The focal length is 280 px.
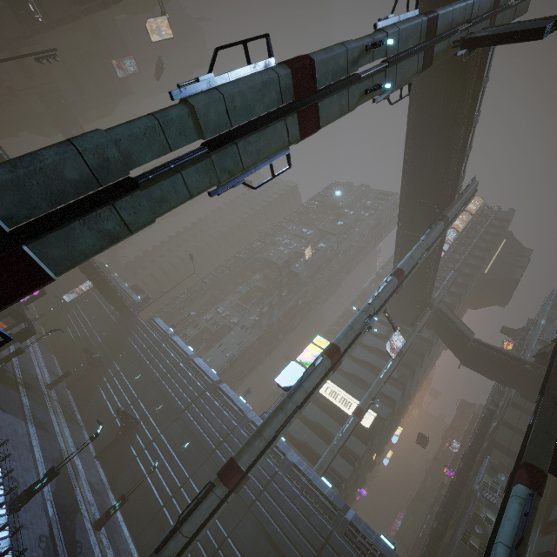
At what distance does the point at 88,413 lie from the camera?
3344cm

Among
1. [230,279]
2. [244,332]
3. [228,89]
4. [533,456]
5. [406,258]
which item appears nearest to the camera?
[228,89]

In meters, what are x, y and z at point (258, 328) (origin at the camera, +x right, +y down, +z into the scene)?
(-4.12, 10.09, 56.16)

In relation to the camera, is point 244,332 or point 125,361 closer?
point 125,361

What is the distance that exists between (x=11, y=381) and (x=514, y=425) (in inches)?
2137

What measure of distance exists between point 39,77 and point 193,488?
82.4 meters

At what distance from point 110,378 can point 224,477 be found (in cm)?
2965

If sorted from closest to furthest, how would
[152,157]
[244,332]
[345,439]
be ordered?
[152,157] → [345,439] → [244,332]

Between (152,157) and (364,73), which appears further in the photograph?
(364,73)

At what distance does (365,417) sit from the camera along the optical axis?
37.2 meters

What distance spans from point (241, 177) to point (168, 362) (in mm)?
33993

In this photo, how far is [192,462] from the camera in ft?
89.2

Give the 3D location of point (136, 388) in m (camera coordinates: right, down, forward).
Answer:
(-17.74, 13.72, 34.72)

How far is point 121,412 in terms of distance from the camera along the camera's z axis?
28.7 meters

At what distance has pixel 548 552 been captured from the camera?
25.1m

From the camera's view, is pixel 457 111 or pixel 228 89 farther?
pixel 457 111

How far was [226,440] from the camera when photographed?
91.4ft

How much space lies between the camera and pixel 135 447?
29141 mm

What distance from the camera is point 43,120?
71.8m

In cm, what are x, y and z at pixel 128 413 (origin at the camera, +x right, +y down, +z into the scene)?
(-1585, 1429, 2941)

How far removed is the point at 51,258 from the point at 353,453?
132 feet

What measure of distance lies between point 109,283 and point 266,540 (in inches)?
1395

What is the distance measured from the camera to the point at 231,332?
56.8 m
